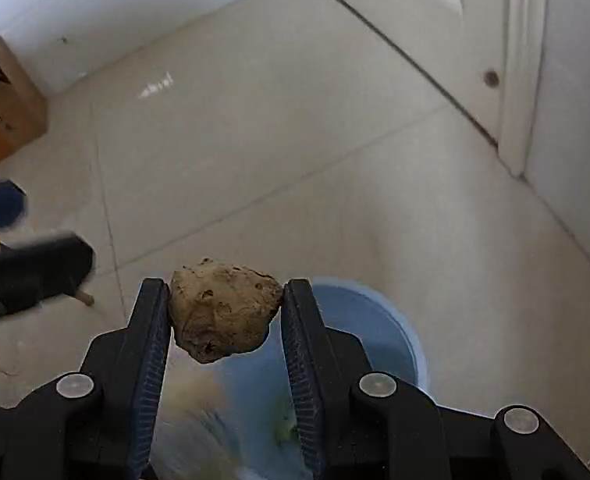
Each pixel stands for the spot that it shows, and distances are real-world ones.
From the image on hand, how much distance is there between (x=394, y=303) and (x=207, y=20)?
3.242ft

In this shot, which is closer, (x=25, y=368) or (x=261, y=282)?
(x=261, y=282)

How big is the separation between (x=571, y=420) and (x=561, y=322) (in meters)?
0.149

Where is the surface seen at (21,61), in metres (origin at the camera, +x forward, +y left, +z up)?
(1.140, 0.769, 0.495)

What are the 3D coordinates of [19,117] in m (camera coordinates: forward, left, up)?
(1.093, 0.723, 0.311)

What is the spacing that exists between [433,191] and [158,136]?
0.627 m

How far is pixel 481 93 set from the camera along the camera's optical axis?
2.546 feet

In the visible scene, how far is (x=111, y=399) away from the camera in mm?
78

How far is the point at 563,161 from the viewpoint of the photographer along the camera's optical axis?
2.078ft

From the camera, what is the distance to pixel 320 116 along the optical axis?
0.966 m

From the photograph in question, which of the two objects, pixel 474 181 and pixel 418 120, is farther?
pixel 418 120

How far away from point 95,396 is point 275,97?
3.321 ft

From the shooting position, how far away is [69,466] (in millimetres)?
62

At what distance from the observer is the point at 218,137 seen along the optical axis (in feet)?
3.311

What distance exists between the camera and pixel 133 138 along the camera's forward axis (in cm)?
107.5

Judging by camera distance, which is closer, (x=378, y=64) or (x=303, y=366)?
(x=303, y=366)

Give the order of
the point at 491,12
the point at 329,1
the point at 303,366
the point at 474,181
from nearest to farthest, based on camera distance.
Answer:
the point at 303,366 < the point at 491,12 < the point at 474,181 < the point at 329,1

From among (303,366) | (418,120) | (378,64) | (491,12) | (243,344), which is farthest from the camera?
(378,64)

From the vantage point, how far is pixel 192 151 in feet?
3.293

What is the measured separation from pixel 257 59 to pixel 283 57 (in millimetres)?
68

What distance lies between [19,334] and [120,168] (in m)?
0.435

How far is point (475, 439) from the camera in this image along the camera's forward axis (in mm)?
75

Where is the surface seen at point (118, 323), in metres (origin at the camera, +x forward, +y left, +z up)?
(0.823, 0.312, -0.157)
